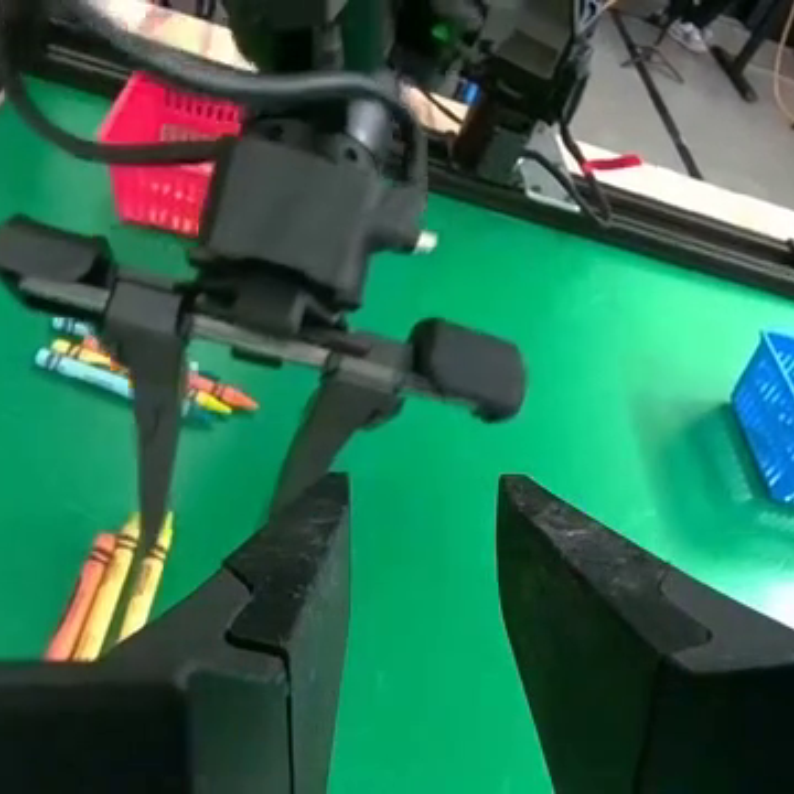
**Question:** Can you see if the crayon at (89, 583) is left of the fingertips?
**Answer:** Yes

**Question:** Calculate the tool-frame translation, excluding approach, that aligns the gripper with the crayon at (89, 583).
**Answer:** Left by 12.1 cm and down by 11.5 cm

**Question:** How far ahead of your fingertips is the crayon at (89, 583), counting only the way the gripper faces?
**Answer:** About 14.1 cm

